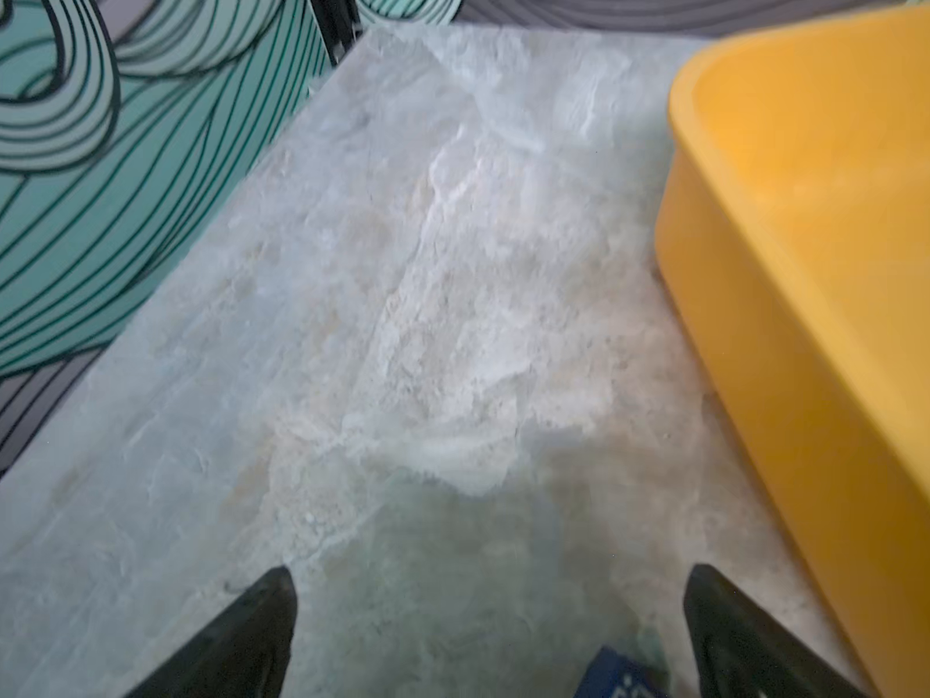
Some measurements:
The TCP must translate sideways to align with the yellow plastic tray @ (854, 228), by 7.1 inches to the right.
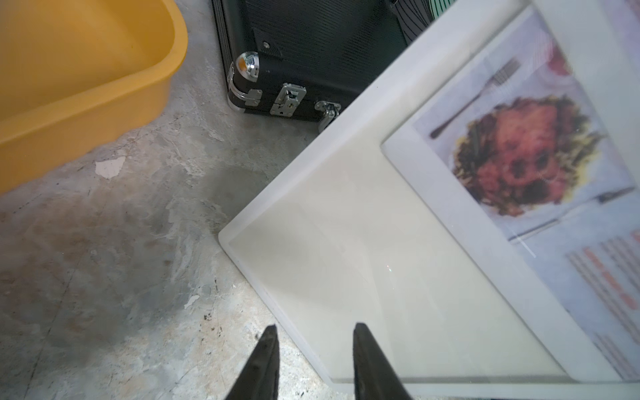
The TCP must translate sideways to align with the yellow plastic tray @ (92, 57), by 7.2 inches to the left.
